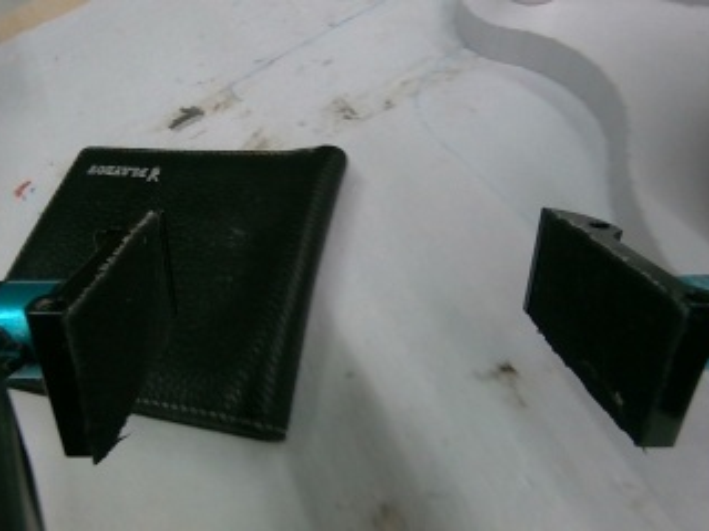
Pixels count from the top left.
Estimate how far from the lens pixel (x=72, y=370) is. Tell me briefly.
Somewhere near 6.7 centimetres.
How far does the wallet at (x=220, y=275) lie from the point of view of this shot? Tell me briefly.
14.6 centimetres or so.
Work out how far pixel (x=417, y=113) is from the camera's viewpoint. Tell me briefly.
Somewhere near 19.1 centimetres.
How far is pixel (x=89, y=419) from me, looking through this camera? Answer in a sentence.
It's about 7.1 centimetres away.
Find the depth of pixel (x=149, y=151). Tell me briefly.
Approximately 18.2 centimetres.
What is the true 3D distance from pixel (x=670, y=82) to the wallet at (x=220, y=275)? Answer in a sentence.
My estimate is 15.8 centimetres.
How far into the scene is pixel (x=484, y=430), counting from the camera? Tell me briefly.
Estimated at 13.0 centimetres.
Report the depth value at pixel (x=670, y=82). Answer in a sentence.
It's 16.5 centimetres away.
